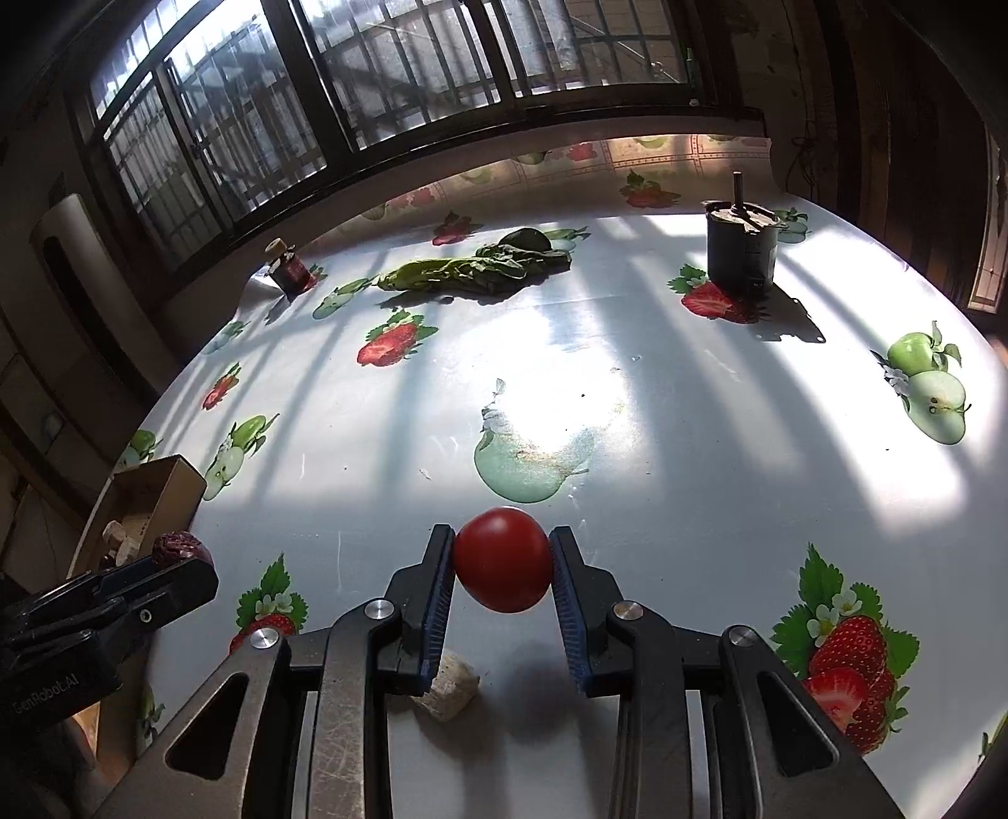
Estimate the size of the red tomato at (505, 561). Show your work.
True size ≈ 3.2 cm
Endpoints: (472, 519), (537, 601)
Apparent size = √((537 - 472)² + (601 - 519)²) = 105 px
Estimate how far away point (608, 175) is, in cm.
41.4
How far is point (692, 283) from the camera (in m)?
0.258
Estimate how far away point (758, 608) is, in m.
0.112
